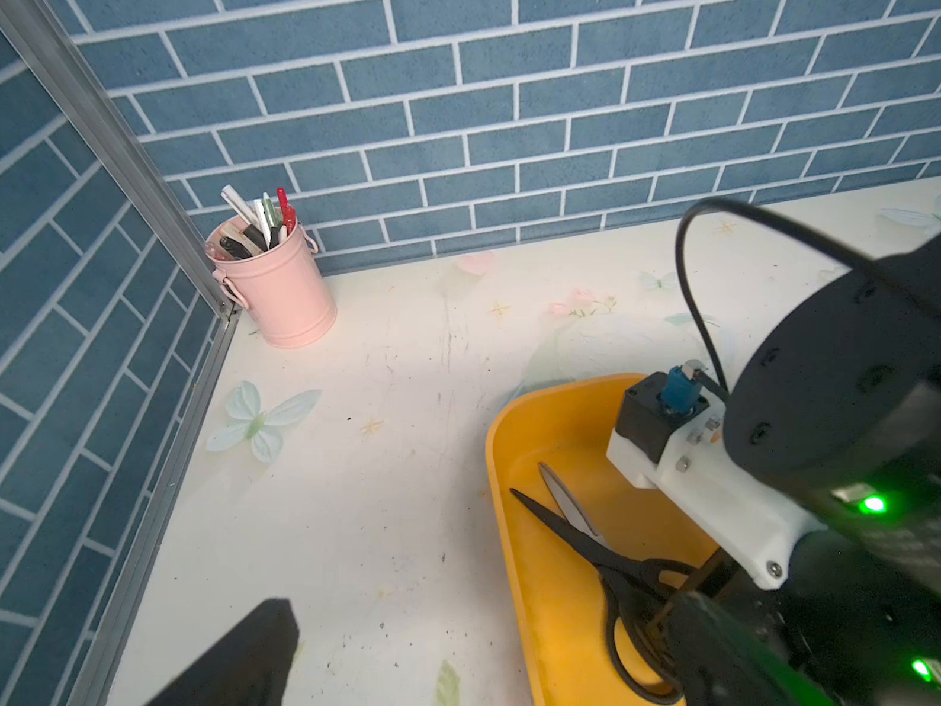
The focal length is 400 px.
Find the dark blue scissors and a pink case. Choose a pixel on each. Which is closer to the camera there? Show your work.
Dark blue scissors: pixel (638, 596), depth ≈ 26.0 cm
Pink case: pixel (275, 285), depth ≈ 42.5 cm
Compare the depths: 26.0 < 42.5
Answer: dark blue scissors
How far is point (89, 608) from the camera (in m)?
0.36
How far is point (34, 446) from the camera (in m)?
0.33
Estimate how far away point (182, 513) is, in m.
0.37
